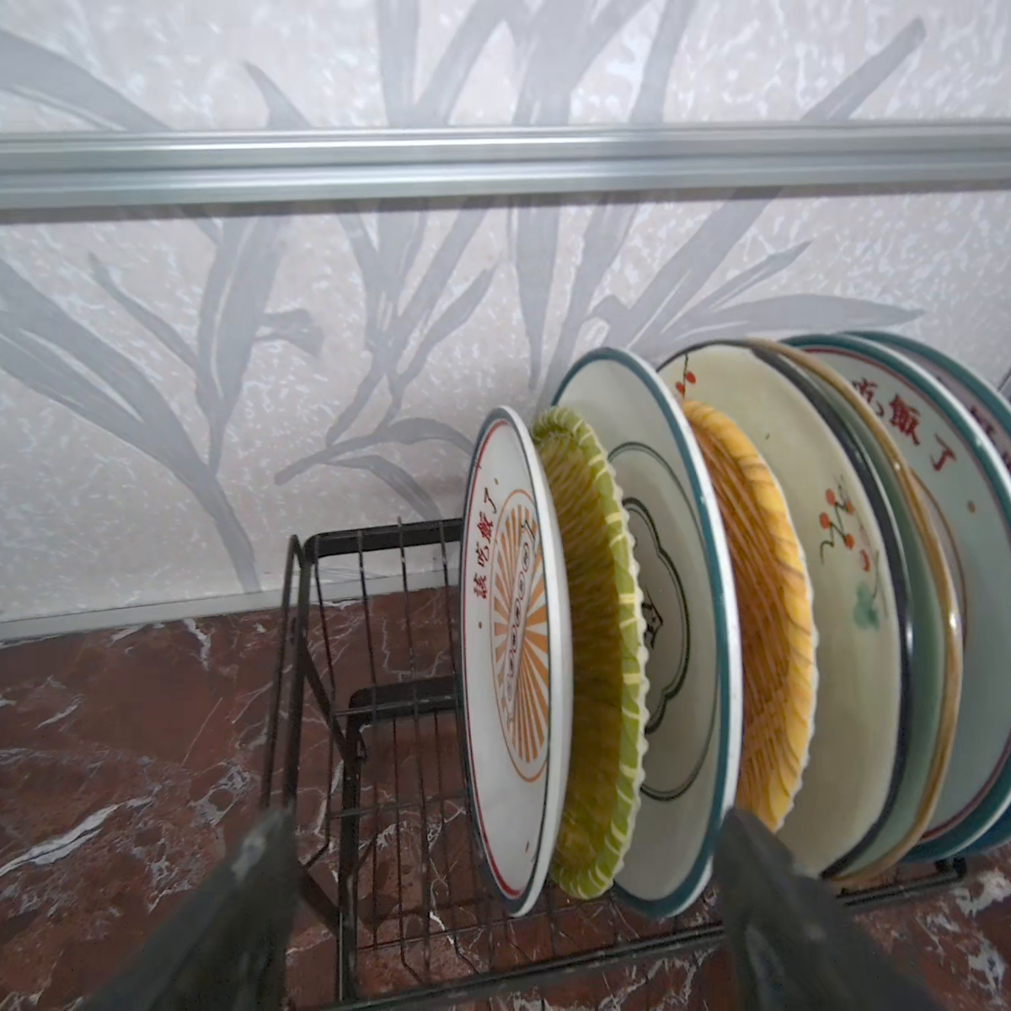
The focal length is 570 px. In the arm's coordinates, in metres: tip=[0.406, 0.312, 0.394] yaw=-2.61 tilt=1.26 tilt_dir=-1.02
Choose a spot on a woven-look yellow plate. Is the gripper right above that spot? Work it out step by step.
Woven-look yellow plate: pixel (601, 570)
Spot straight below the gripper: (518, 986)
Error right in the picture ≈ 0.028 m
Error up in the picture ≈ 0.085 m
Picture right, in the arm's axes = (cos(yaw), sin(yaw)) = (cos(-2.61), sin(-2.61)) = (-0.862, -0.507)
Picture up, in the arm's axes = (-sin(yaw), cos(yaw)) = (0.507, -0.862)
Move = error right × picture right + error up × picture up = 0.028 × (-0.862, -0.507) + 0.085 × (0.507, -0.862) = (0.019, -0.087) m
New position = tip + move = (0.406, 0.312) + (0.019, -0.087) = (0.425, 0.225) m
Length of the move = √(0.019² + (-0.087)²) = 0.089 m
Lined up (within 0.02 m)? 0.089 ≥ 0.02, so no
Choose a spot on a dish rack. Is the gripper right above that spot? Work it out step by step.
Dish rack: pixel (405, 932)
Spot straight below the gripper: (518, 986)
Error right in the picture ≈ -0.085 m
Error up in the picture ≈ 0.062 m
Picture right, in the arm's axes = (cos(yaw), sin(yaw)) = (cos(-2.61), sin(-2.61)) = (-0.862, -0.507)
Picture up, in the arm's axes = (-sin(yaw), cos(yaw)) = (0.507, -0.862)
Move = error right × picture right + error up × picture up = -0.085 × (-0.862, -0.507) + 0.062 × (0.507, -0.862) = (0.105, -0.010) m
New position = tip + move = (0.406, 0.312) + (0.105, -0.010) = (0.511, 0.302) m
Length of the move = √(0.105² + (-0.010)²) = 0.105 m
Lined up (within 0.02 m)? 0.105 ≥ 0.02, so no
